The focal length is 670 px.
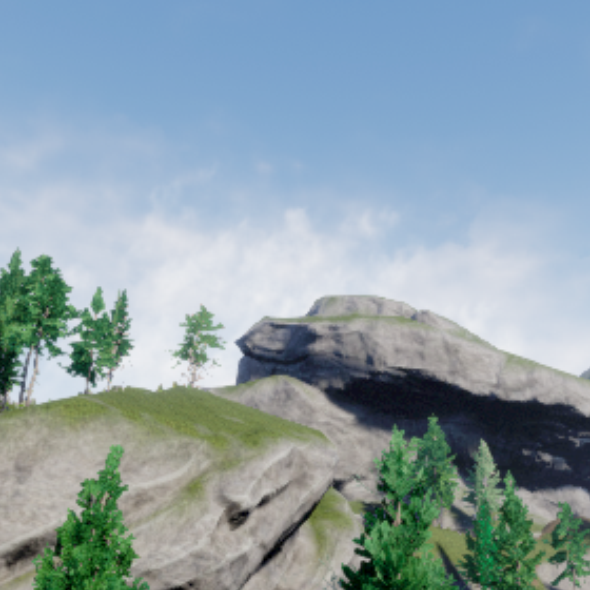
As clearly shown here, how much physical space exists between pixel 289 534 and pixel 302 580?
233 inches

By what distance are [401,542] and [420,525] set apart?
0.38 m

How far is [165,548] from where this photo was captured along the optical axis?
36718 mm

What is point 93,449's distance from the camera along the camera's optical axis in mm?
40927

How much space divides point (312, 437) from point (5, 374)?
29.6 meters

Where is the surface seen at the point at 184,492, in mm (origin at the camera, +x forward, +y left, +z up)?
(40271, 5855, -11362)

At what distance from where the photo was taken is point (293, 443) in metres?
46.9

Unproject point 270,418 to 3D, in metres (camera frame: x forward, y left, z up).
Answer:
(55.25, 1.39, -10.01)

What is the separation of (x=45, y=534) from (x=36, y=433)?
6367 mm

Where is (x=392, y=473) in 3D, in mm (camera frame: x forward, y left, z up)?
(8593, -1327, -2316)

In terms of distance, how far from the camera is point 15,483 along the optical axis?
3788 cm

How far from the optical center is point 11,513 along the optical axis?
36682 mm

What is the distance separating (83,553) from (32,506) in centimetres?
2789

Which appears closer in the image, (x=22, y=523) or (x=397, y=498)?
(x=397, y=498)

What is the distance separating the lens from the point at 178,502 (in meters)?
39.3

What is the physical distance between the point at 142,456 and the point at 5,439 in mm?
7057

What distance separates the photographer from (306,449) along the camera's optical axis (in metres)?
49.5

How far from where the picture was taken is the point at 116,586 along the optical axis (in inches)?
450

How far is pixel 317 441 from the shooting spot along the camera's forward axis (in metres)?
51.9
